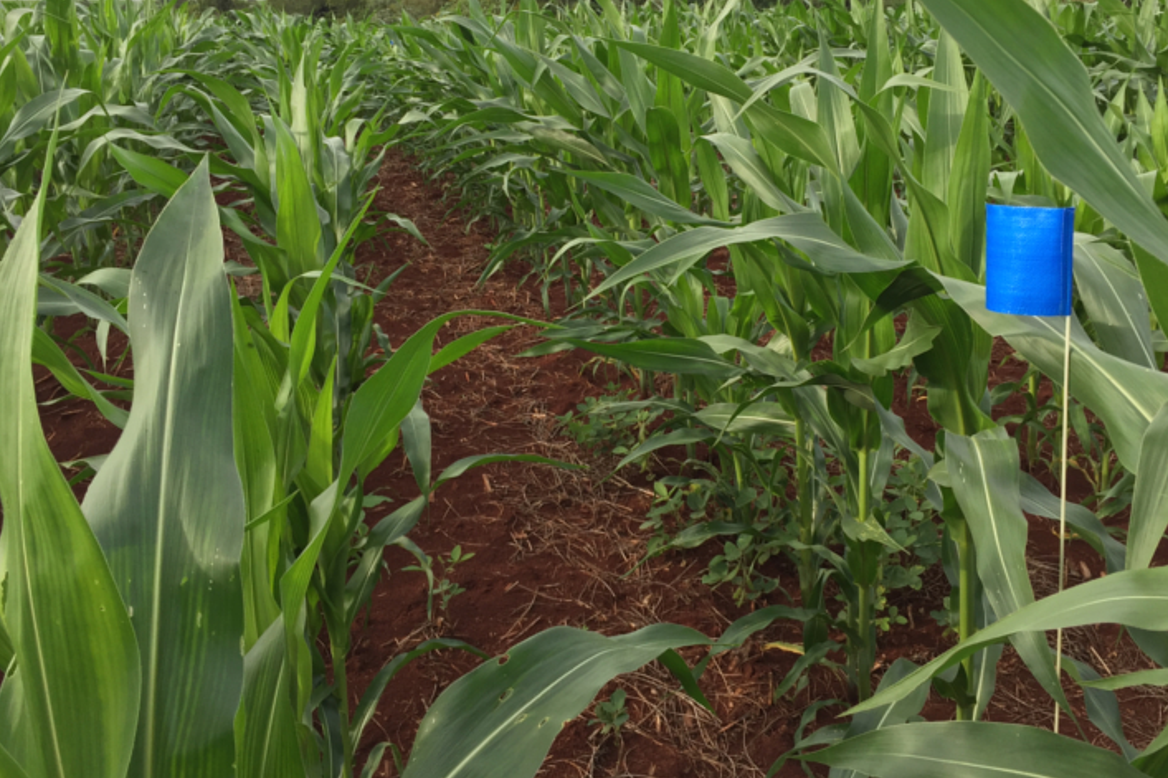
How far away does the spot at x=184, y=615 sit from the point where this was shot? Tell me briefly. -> 100.0 cm from the camera.
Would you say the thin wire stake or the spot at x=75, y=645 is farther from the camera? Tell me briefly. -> The thin wire stake, I'd say.
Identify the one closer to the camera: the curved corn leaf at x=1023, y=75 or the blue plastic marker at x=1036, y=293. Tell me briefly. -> The curved corn leaf is closer.
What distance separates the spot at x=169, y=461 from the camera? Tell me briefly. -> The spot at x=169, y=461 sits about 102.9 cm away.
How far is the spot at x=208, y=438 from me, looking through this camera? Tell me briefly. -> It's roughly 103.2 cm from the lens.
